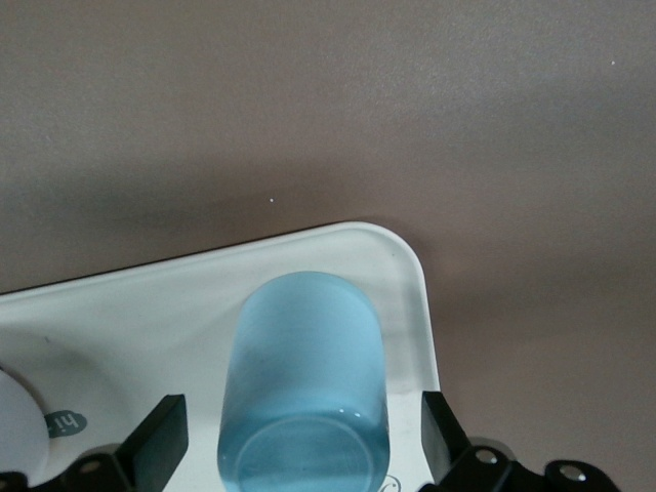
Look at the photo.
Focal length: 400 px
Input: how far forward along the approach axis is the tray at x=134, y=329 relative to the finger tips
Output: about 36 mm
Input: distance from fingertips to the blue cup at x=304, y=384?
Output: about 46 mm
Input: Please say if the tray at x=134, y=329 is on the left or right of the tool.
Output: left
